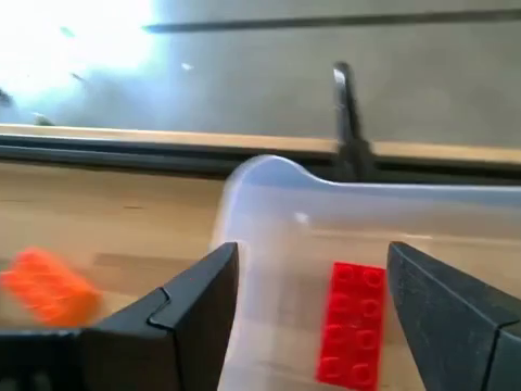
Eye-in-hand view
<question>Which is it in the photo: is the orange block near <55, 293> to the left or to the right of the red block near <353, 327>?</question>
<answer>left</answer>
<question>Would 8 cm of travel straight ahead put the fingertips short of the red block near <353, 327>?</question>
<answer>nope</answer>
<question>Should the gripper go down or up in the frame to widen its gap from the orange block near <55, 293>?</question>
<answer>up</answer>
